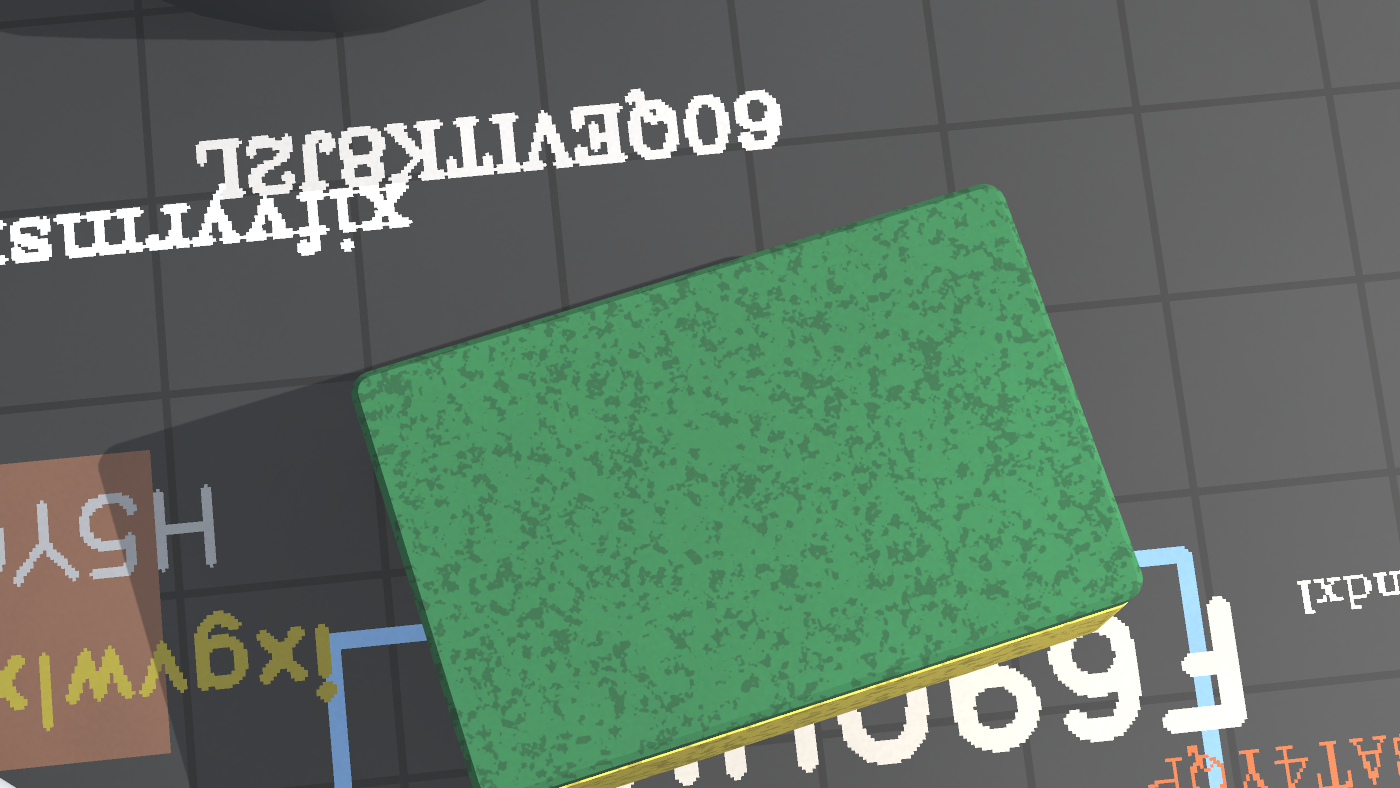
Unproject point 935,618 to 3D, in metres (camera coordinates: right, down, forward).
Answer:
(0.033, 0.031, 0.412)

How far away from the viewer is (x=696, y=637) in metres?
0.41

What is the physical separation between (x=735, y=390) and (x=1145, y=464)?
73 mm

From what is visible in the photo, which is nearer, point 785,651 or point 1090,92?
point 785,651

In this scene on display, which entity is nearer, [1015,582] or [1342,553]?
[1015,582]

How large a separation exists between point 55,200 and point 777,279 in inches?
4.58

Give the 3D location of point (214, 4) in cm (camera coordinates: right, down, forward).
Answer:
(-7.5, -6.0, 45.3)

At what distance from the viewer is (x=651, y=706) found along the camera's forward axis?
0.41 metres

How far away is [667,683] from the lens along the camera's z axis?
1.341 ft

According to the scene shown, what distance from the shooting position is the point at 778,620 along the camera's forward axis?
16.20 inches

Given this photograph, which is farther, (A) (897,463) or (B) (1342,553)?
(B) (1342,553)

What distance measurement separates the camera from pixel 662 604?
41.1cm

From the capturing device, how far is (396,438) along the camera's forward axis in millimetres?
415

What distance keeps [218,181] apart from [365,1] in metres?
0.04

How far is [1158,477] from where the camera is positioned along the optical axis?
0.45 meters

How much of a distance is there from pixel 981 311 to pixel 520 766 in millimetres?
92

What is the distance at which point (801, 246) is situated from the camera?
424 mm

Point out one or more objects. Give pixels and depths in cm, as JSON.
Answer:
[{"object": "sponge", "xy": [746, 498], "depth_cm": 41.5}]
